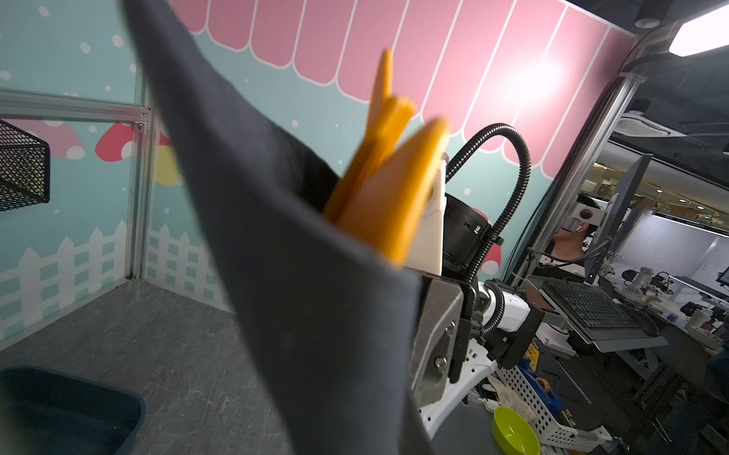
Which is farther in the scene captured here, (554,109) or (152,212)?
(152,212)

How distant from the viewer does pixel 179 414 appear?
2.52 inches

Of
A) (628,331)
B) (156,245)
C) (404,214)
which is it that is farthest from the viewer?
(156,245)

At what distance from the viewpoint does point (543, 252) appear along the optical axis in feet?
2.10

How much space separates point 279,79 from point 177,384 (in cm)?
65.7

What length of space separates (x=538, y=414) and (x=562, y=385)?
97.1 centimetres

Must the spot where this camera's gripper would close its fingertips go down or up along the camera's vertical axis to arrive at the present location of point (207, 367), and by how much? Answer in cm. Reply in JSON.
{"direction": "down", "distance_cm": 26.0}

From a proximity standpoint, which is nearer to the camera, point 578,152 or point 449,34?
point 449,34

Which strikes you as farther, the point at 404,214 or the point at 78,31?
the point at 78,31

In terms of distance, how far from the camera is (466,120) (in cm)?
60.0

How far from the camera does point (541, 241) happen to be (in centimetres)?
64.2

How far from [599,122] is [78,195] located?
1.16 m

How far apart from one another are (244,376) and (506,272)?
74.3 cm

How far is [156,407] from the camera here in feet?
1.56

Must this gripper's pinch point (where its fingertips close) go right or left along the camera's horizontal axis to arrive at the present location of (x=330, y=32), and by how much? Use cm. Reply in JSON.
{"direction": "left", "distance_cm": 8.6}

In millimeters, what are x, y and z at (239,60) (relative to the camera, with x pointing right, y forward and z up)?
(-304, 596, 348)

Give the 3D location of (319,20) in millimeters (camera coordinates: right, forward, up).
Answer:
(-109, 562, 412)

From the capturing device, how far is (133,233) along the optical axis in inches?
27.74

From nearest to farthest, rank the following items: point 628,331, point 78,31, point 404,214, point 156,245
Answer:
1. point 404,214
2. point 78,31
3. point 628,331
4. point 156,245

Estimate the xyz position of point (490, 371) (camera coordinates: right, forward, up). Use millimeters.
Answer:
(216, 454, -254)

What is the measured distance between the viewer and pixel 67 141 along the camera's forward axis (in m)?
0.50

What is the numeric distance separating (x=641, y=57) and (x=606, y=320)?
0.55 m

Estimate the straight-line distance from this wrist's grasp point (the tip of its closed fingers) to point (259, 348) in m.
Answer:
0.05

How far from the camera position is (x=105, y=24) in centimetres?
50.1

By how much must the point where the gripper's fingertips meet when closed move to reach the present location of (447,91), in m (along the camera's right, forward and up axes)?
(0.181, 0.491, 0.326)

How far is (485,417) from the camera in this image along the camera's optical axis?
27.91 inches

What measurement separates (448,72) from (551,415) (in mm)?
636
